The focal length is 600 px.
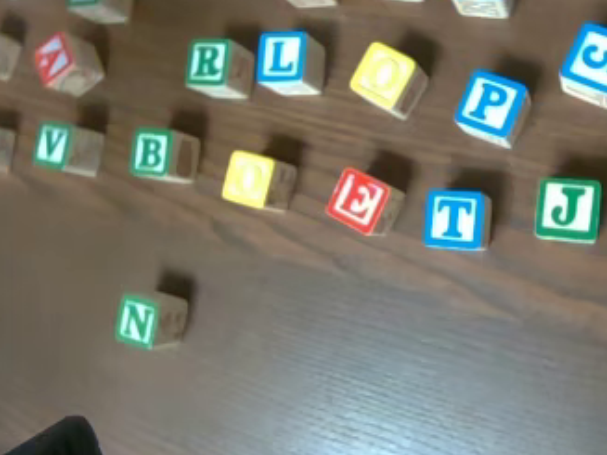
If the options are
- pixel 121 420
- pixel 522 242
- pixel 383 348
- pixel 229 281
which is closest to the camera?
pixel 522 242

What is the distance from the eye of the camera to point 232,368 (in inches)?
15.69

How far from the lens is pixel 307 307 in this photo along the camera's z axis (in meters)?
0.378

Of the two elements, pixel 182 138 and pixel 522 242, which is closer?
pixel 522 242

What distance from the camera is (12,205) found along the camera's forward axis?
0.493 m

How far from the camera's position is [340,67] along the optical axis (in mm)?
377

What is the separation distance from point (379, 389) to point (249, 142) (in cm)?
17.8

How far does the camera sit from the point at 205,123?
419mm

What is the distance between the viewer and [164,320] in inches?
15.70

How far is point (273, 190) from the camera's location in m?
0.367

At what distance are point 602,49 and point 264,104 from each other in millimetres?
209

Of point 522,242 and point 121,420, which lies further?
point 121,420

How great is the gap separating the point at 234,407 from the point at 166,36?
0.259m

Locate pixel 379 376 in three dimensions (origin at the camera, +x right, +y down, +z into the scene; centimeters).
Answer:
(4.6, 8.8, 35.4)

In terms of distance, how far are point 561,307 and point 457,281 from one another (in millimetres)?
59

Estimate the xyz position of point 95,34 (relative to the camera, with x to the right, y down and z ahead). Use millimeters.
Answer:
(-151, -142, 467)

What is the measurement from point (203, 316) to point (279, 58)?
17.4cm

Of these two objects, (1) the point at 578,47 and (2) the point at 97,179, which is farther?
(2) the point at 97,179

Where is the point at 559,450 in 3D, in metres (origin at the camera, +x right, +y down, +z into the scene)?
(0.137, 0.120, 0.306)

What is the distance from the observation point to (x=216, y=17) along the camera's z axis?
0.420 metres

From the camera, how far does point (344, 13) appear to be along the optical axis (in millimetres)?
378

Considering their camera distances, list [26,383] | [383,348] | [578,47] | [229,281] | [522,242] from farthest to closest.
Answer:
[26,383]
[229,281]
[383,348]
[522,242]
[578,47]

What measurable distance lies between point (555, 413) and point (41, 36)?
45.3 centimetres
